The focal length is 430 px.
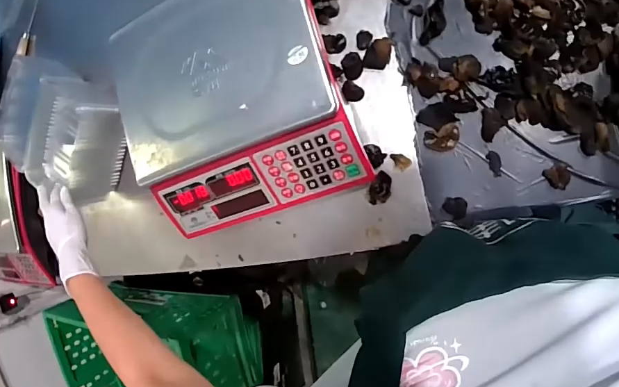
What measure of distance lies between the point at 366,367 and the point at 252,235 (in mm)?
380

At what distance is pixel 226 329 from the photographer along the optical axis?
29.95 inches

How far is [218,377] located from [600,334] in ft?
2.087

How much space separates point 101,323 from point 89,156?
0.257 metres

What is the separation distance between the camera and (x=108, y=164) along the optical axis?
24.75 inches

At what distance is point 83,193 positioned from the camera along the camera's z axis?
0.596 meters

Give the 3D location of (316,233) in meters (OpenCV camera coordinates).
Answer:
(0.008, 0.054, 0.579)

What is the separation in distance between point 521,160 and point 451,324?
1.035 ft

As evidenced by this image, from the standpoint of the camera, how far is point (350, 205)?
21.99 inches

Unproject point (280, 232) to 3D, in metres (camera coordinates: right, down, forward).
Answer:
(-0.041, 0.054, 0.596)

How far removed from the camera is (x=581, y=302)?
224 millimetres

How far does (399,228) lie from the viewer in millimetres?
543

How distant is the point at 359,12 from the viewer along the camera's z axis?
20.71 inches

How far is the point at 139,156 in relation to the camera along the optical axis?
0.538 m

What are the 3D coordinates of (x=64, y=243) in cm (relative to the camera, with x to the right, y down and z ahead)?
(-33.9, 7.6, 51.3)

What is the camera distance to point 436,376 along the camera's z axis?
0.766 feet
